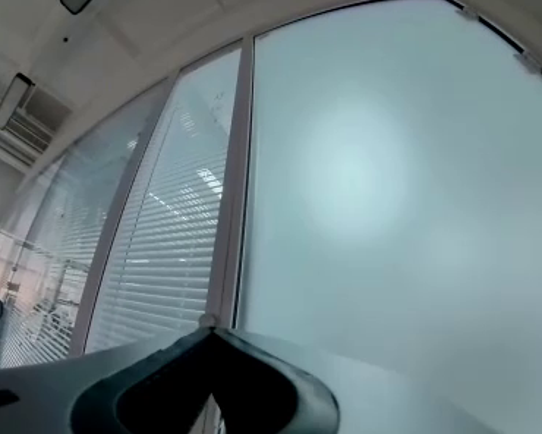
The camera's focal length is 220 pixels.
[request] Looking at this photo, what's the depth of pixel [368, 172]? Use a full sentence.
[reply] Along the camera's viewing axis, pixel [368, 172] is 42.1 centimeters out.
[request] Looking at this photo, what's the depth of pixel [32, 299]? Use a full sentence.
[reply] Along the camera's viewing axis, pixel [32, 299] is 61.5 centimeters out.
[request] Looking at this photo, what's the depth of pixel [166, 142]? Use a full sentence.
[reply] Along the camera's viewing axis, pixel [166, 142] is 70.7 centimeters out.
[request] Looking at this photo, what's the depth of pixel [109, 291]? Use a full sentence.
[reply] Along the camera's viewing axis, pixel [109, 291] is 48.7 centimeters out.
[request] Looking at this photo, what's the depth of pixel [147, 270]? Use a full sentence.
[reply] Along the camera's viewing axis, pixel [147, 270] is 47.9 centimeters out.
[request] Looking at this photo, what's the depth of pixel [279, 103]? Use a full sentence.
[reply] Along the camera's viewing axis, pixel [279, 103] is 59.5 centimeters out.
